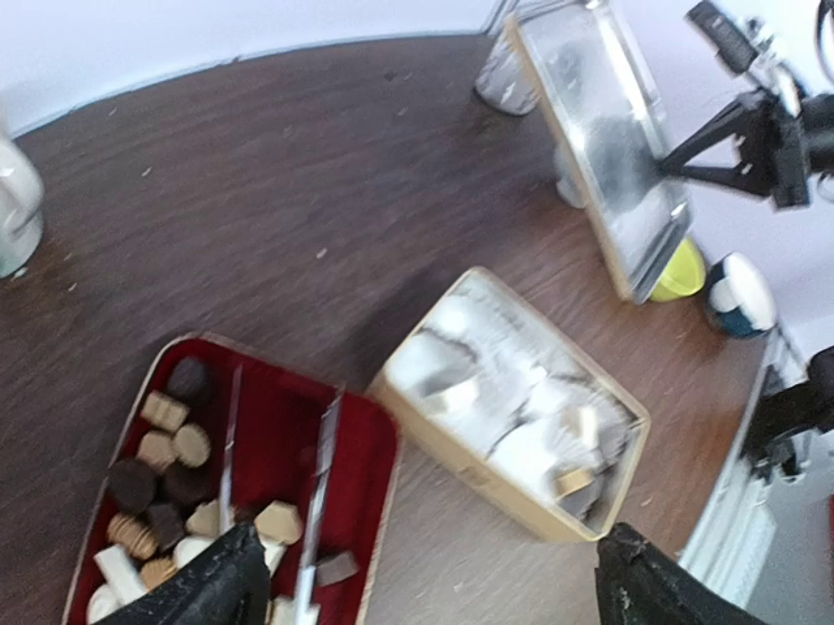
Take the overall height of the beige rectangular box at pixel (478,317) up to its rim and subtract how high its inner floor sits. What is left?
About 0.037 m.
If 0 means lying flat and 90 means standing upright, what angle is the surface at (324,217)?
About 0°.
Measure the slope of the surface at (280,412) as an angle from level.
About 1°.
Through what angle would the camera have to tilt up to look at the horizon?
About 56°.
